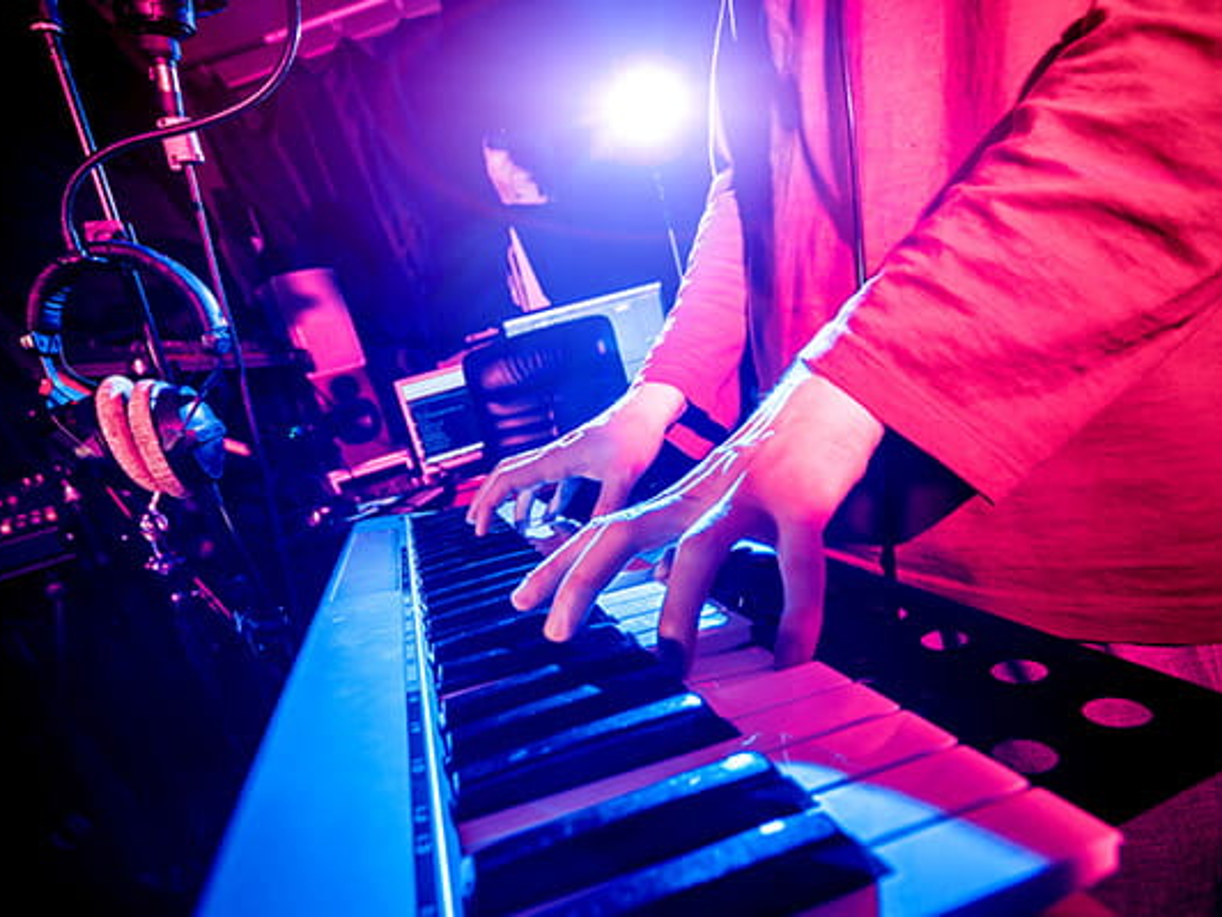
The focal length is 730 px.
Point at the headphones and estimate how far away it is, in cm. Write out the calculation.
Location: (122, 403)
Opposite edges: (70, 253), (189, 495)
Size in pixels = sqrt((189 - 70)^2 + (495 - 253)^2) = 270 px
True size ≈ 18.3 cm
Depth = focal length * true size / size in pixels = 730 * 18.3 / 270 = 49.5 cm
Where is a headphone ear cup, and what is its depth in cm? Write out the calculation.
Location: (120, 430)
Opposite edges: (106, 378), (143, 488)
Size in pixels = sqrt((143 - 106)^2 + (488 - 378)^2) = 116 px
True size ≈ 7.6 cm
Depth = focal length * true size / size in pixels = 730 * 7.6 / 116 = 47.8 cm
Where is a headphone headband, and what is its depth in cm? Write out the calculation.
Location: (104, 258)
Opposite edges: (26, 322), (207, 288)
Size in pixels = sqrt((207 - 26)^2 + (322 - 288)^2) = 184 px
True size ≈ 13.5 cm
Depth = focal length * true size / size in pixels = 730 * 13.5 / 184 = 53.6 cm
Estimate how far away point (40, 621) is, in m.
0.72
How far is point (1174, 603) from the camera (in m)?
0.37
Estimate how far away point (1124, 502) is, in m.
0.38
